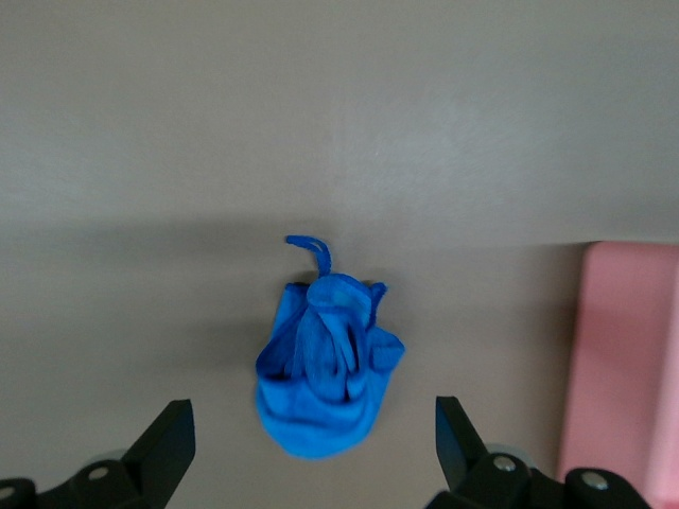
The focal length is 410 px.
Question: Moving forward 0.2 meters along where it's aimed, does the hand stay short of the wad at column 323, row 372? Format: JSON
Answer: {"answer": false}

